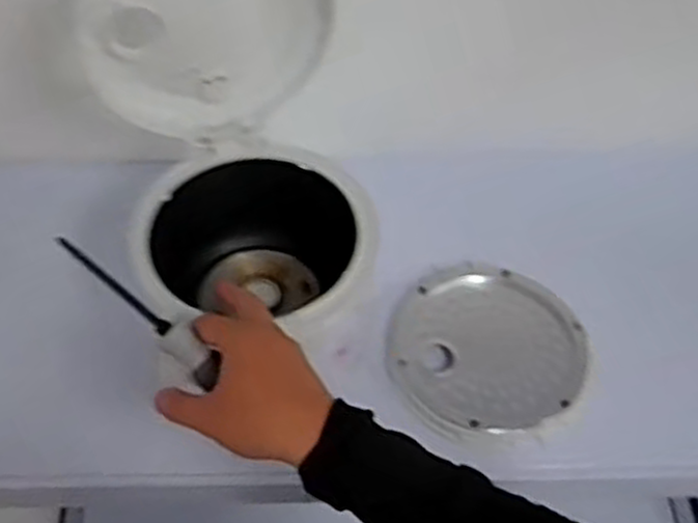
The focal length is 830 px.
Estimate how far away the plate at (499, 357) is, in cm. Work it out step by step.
Edges: (385, 347), (589, 347)
True span across the view ~ 20.3 cm
Span in the image = 589 - 385 = 204 px
Depth = focal length * true span / span in the image = 830 * 20.3 / 204 = 82.6 cm
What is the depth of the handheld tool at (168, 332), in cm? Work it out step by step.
Edges: (59, 236), (211, 390)
True span across the view ~ 15.4 cm
Span in the image = sqrt((211 - 59)**2 + (390 - 236)**2) = 216 px
Depth = focal length * true span / span in the image = 830 * 15.4 / 216 = 59.2 cm
